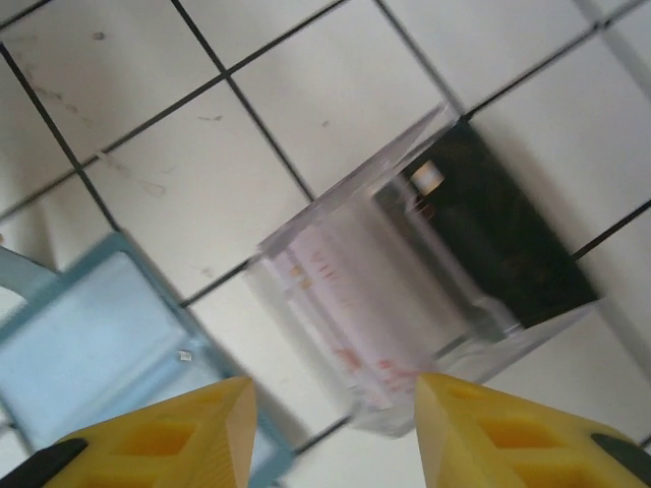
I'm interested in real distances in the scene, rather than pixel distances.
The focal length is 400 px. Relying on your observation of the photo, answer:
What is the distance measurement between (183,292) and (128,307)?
1.21 inches

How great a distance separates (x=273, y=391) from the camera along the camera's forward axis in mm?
215

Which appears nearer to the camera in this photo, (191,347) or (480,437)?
(480,437)

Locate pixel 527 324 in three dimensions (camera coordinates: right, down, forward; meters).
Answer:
(0.085, 0.032, 0.167)

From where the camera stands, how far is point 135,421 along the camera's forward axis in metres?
0.070

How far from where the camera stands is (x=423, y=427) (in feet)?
0.271

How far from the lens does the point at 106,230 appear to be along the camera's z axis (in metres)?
0.224

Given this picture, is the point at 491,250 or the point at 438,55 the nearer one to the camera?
the point at 491,250

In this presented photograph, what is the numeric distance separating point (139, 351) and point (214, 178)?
0.102m

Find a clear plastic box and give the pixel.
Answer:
(407,306)

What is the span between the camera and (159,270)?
0.728ft

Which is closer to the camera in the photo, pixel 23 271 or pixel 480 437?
pixel 480 437

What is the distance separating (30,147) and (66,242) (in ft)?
0.197

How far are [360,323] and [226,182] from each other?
0.361ft

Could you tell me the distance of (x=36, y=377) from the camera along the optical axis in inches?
8.41

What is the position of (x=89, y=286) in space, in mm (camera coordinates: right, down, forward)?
(-130, 21, 220)

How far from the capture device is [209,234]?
0.224 metres

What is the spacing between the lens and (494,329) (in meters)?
0.171
